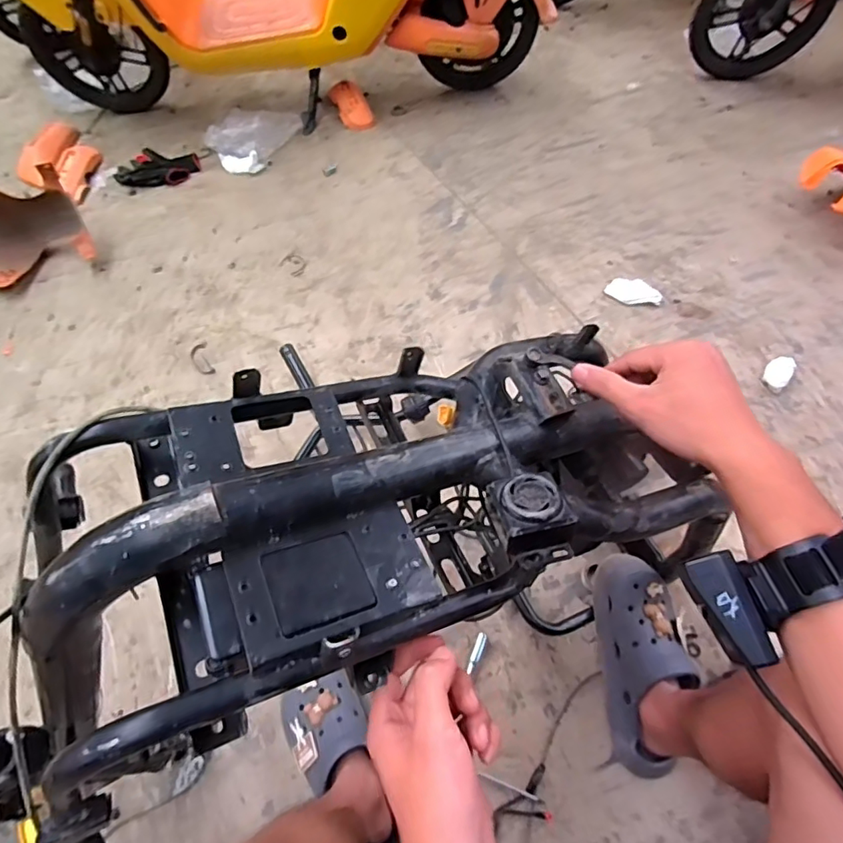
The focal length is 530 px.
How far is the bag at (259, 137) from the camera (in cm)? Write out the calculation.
Opposite edges: (206, 130), (300, 130)
Real size ≈ 28.4 cm
Size in the image = 300 - 206 = 94 px
Distance = focal length * real size / size in the image = 530 * 28.4 / 94 = 160.1 cm
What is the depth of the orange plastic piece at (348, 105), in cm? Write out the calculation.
Opposite edges: (339, 82), (366, 129)
Real size ≈ 17.4 cm
Size in the image = sqrt((366 - 339)^2 + (129 - 82)^2) = 54 px
Distance = focal length * real size / size in the image = 530 * 17.4 / 54 = 170.8 cm
